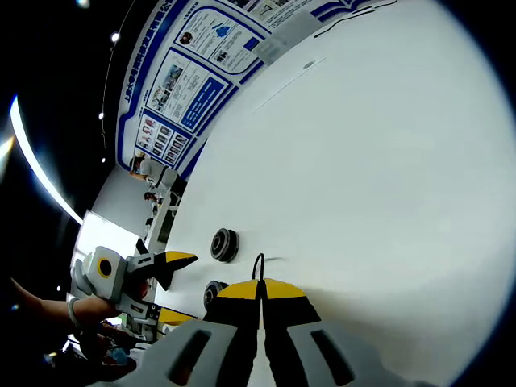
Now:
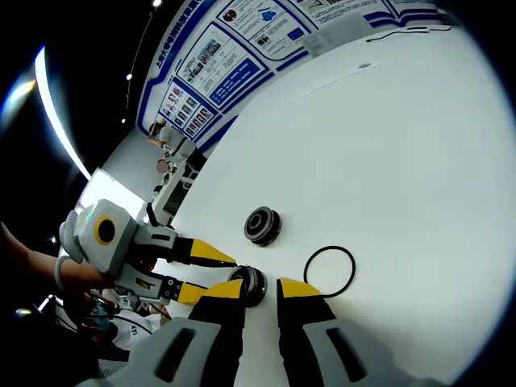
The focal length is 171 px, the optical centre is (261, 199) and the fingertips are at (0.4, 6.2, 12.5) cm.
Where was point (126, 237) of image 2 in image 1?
[121, 270]
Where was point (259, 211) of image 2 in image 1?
[218, 233]
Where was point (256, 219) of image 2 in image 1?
[217, 240]
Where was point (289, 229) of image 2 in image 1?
[247, 243]
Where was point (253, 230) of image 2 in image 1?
[215, 250]
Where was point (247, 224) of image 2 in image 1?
[211, 245]
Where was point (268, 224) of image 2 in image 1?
[226, 243]
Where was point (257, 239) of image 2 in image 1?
[220, 258]
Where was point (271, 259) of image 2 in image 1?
[235, 272]
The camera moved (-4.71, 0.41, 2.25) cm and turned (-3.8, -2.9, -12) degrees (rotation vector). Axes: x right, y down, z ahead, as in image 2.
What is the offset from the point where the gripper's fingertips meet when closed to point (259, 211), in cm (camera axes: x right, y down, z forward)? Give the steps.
Match in image 1: (218, 233)
Lens distortion: small
Without the rotation = (218, 233) rotated by (3.8, 2.9, 12) degrees = (223, 213)
Disparity in x = 223 - 259 = -36 px
Pixels from centre = 223 - 261 = -38 px
Depth = (focal length * move right - pixels from centre * move ahead) / disparity = (171 * (-4.71) - (-38) * 2.25) / (-36) = (-805.41 - (-85.5)) / (-36) = -719.91 / (-36) = 20.0 cm
Right of the camera = (x - centre x) * depth / focal length = (259 - 261) * 20.0 / 171 = -0.2 cm
Down from the camera = (y - centre y) * depth / focal length = (211 - 199) * 20.0 / 171 = 1.4 cm
Offset = (right, down, depth) - fingertips = (-0.2, 1.4, 20.0) - (0.4, 6.2, 12.5) = (-0.6, -4.8, 7.5) cm
Between the fingers? no
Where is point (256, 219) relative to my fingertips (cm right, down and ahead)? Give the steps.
Match in image 1: (217, 240)
Lens distortion: small
Without the rotation = (217, 240) rotated by (3.8, 2.9, 12) degrees = (220, 219)
Disparity in x = 220 - 256 = -36 px
Pixels from centre = 220 - 261 = -41 px
Depth = (focal length * move right - pixels from centre * move ahead) / disparity = (171 * (-4.71) - (-41) * 2.25) / (-36) = (-805.41 - (-92.25)) / (-36) = -713.16 / (-36) = 19.8 cm
Right of the camera = (x - centre x) * depth / focal length = (256 - 261) * 19.8 / 171 = -0.6 cm
Down from the camera = (y - centre y) * depth / focal length = (219 - 199) * 19.8 / 171 = 2.3 cm
Offset = (right, down, depth) - fingertips = (-0.6, 2.3, 19.8) - (0.4, 6.2, 12.5) = (-1.0, -3.9, 7.3) cm
Between the fingers? no
